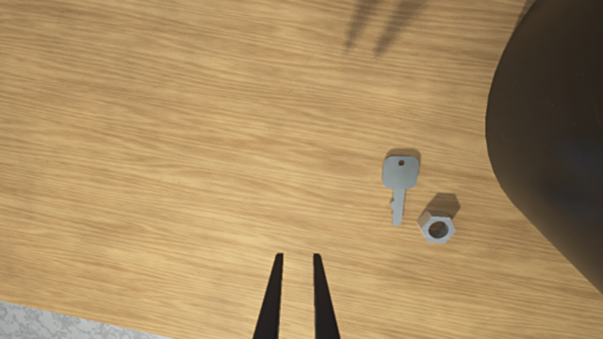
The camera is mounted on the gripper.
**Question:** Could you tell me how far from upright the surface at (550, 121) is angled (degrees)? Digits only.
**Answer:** 9

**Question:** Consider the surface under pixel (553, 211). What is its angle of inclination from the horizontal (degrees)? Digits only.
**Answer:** 81

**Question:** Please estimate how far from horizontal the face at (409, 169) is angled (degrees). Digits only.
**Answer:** 1

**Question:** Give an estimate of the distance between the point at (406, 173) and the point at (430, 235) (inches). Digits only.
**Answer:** 2

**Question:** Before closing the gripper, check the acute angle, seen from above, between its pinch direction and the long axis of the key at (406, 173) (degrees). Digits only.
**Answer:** 89

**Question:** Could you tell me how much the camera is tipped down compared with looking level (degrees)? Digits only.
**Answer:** 73

